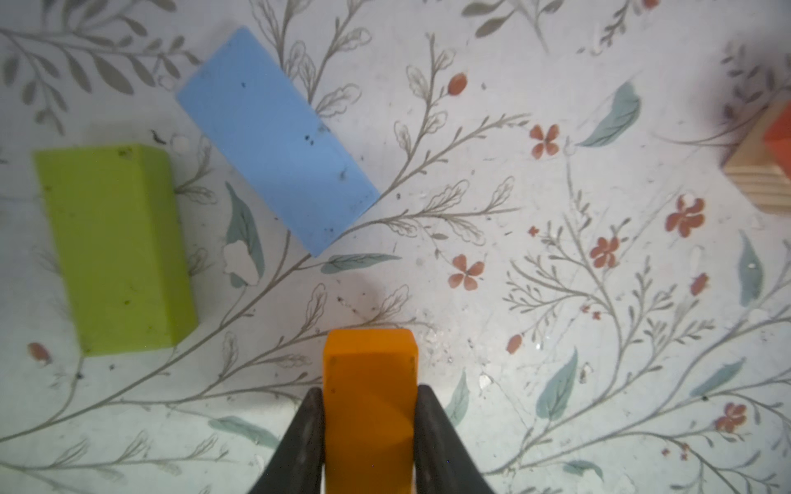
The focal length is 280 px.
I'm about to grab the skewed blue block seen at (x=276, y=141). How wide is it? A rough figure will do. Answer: 29 mm.
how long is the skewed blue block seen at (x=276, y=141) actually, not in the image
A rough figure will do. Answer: 75 mm.
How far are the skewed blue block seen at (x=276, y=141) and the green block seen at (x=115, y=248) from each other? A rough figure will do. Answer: 58 mm.
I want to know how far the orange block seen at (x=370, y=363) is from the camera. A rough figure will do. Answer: 82 mm.
